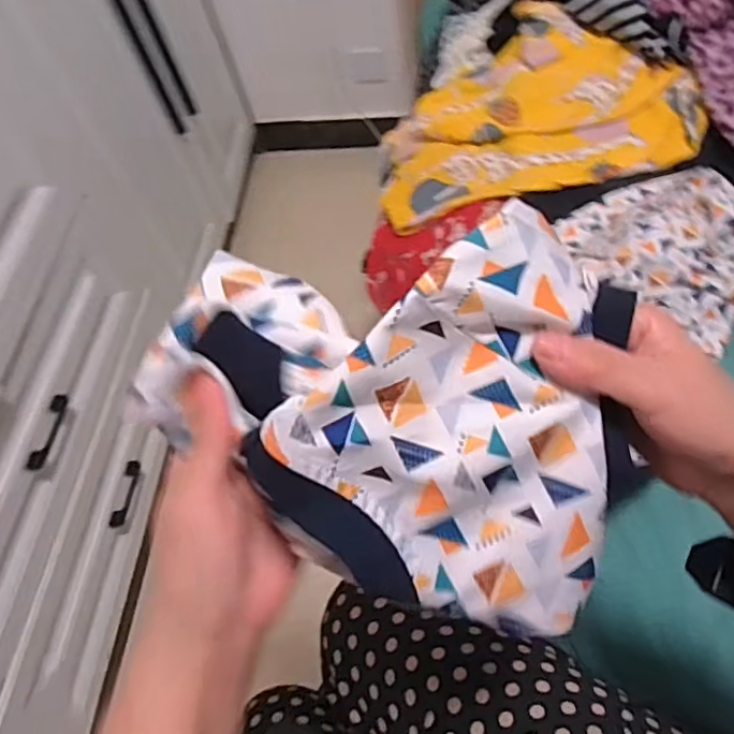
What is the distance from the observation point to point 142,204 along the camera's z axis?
127.2 centimetres

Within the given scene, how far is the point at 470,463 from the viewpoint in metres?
0.27

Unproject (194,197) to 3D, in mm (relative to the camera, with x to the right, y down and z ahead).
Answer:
(-363, -374, 1469)

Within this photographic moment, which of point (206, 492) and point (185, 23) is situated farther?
point (185, 23)

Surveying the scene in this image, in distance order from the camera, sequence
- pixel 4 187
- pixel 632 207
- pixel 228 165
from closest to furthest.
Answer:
pixel 632 207 < pixel 4 187 < pixel 228 165

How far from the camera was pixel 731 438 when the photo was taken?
0.25 m

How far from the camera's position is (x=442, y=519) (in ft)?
0.90

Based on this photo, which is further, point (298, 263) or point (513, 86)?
point (298, 263)

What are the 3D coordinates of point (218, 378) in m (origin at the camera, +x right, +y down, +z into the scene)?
(-0.065, 0.005, 0.311)

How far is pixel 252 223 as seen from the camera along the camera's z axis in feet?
5.53

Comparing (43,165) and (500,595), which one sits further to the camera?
(43,165)

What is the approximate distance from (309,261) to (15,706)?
1131 millimetres

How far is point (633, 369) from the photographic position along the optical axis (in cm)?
25.0

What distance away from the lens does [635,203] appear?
712 millimetres

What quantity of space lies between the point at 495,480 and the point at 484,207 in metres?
0.63

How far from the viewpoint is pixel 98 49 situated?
114.0 centimetres

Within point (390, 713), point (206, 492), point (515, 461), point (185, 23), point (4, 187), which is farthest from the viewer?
point (185, 23)

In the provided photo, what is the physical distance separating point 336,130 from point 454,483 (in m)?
1.61

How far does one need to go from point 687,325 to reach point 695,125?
270 millimetres

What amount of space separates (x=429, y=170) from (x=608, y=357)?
687 mm

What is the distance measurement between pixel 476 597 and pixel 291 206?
4.974 feet

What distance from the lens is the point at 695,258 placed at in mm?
663

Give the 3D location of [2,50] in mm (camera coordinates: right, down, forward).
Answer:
(-482, -432, 948)
